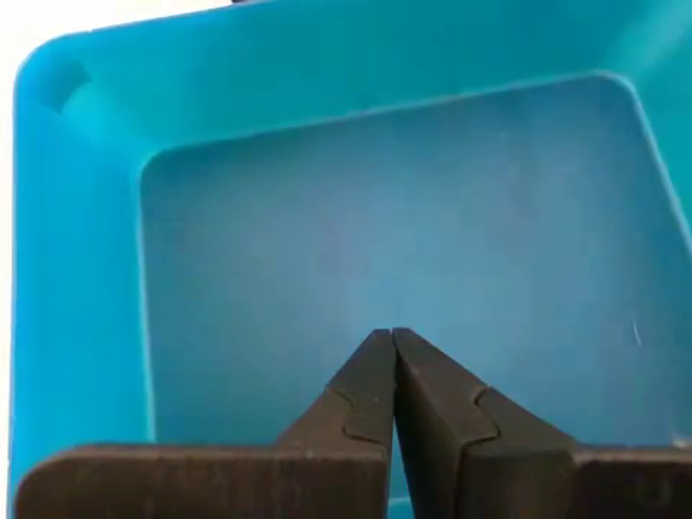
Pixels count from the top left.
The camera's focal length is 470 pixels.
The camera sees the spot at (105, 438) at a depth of 6.4in.
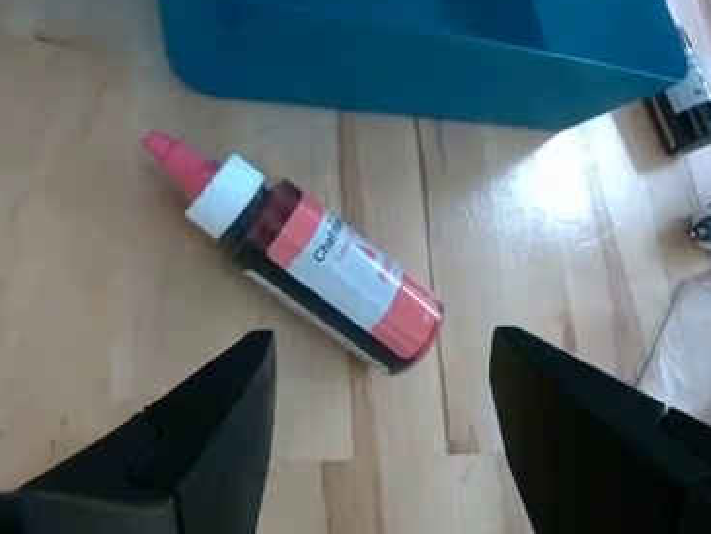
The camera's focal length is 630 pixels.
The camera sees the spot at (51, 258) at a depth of 7.7in.
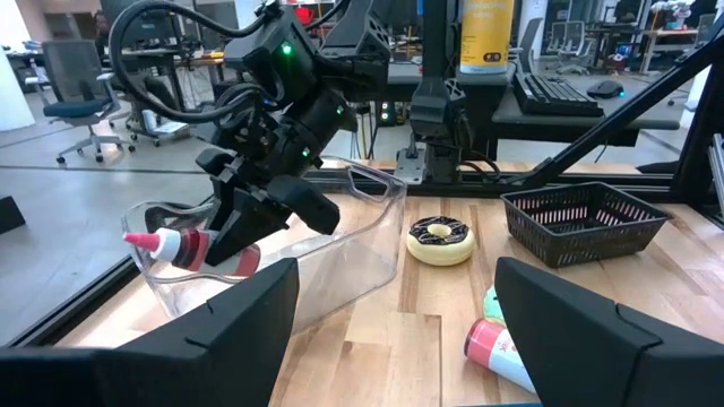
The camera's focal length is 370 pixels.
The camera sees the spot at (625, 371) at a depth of 2.4in.
